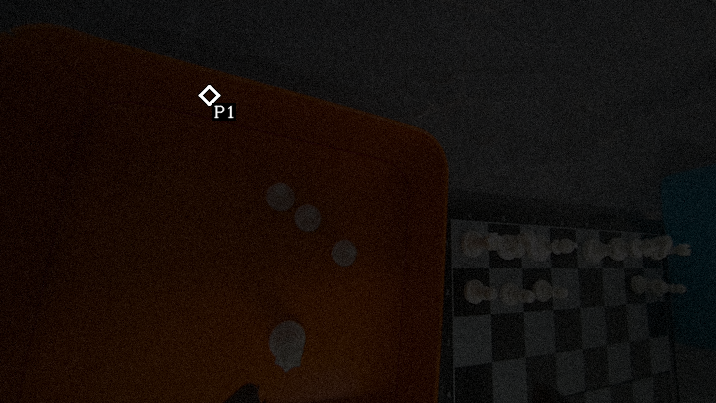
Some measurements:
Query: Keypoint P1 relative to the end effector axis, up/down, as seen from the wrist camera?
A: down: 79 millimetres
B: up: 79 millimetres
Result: B
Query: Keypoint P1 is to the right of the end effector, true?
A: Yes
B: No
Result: B
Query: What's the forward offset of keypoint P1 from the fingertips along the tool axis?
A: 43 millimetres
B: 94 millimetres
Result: B
